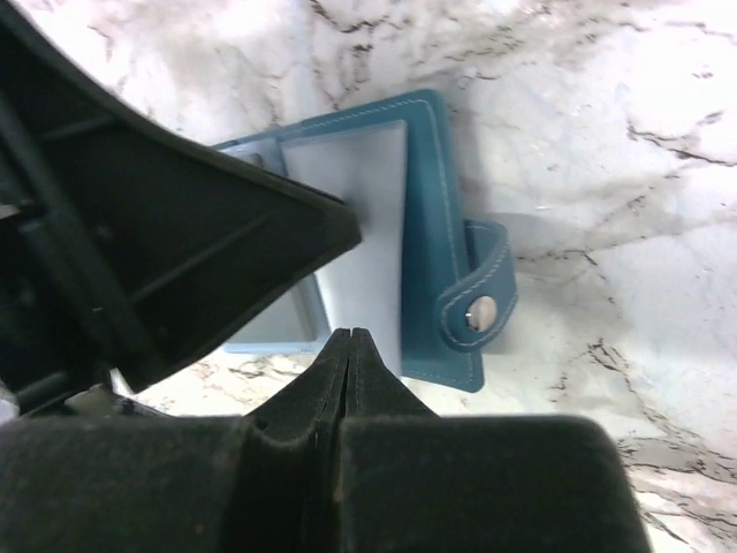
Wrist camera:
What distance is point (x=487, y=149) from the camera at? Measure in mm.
~145 millimeters
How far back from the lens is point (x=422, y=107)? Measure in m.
~0.138 meters
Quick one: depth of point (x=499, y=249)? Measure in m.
~0.138 meters
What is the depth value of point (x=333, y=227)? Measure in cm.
~15.1 centimeters
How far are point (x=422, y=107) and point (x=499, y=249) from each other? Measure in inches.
~1.9 inches
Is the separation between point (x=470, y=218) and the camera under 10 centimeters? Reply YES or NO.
NO
